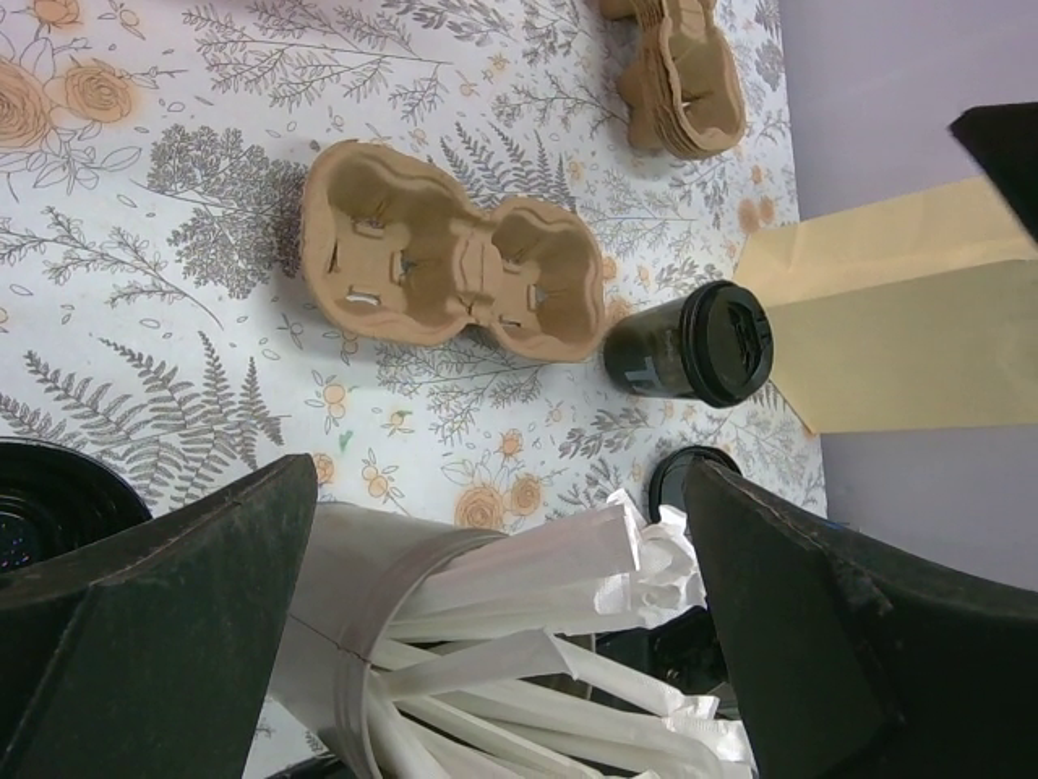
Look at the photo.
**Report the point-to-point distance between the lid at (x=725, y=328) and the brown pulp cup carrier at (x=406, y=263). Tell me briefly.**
It's about 218 mm.

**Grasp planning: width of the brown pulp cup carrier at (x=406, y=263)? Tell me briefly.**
Roughly 89 mm.

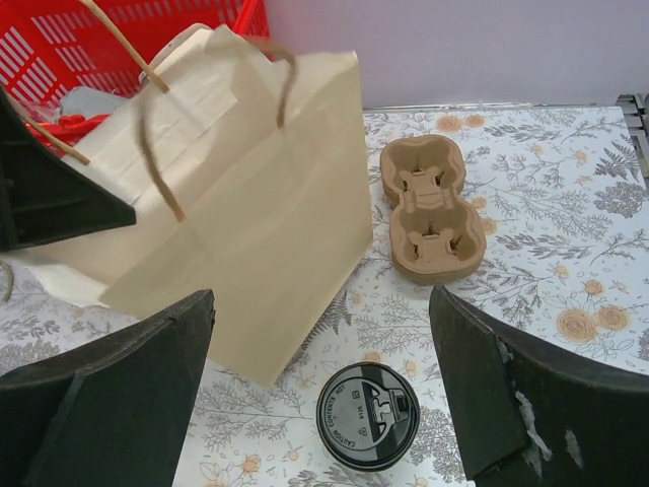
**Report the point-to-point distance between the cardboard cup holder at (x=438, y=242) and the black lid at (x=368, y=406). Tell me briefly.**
It's about 240 mm.

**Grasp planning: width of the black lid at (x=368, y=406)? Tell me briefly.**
Roughly 86 mm.

